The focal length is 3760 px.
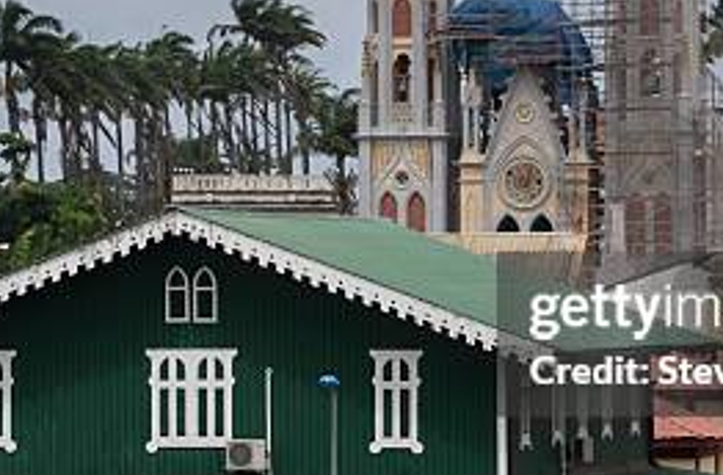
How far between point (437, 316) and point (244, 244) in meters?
3.02

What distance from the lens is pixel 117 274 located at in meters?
54.8

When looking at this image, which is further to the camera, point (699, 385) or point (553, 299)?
point (699, 385)

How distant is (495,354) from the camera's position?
53.1m

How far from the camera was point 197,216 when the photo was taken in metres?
53.7

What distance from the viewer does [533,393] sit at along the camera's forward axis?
54268 millimetres

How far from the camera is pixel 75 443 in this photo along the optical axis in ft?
180

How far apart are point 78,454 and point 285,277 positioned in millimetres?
3993

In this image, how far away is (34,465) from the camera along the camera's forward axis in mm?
54918

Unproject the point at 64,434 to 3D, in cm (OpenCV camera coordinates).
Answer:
(-432, 288, 5491)

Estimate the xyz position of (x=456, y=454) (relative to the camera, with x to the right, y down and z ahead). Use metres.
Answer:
(1.35, 3.08, 53.66)

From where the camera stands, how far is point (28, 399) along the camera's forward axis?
55.0 metres

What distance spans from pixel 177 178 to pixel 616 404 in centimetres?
991

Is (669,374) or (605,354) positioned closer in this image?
(605,354)

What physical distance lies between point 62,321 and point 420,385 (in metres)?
5.42

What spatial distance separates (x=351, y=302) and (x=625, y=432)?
8790 mm

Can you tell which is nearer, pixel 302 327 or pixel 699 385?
pixel 302 327

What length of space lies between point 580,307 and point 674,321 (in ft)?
41.0

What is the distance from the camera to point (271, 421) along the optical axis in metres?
54.3

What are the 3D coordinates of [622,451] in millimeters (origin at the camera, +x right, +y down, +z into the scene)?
(4225, 3464, 61088)

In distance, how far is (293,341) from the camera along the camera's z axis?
54.3 metres
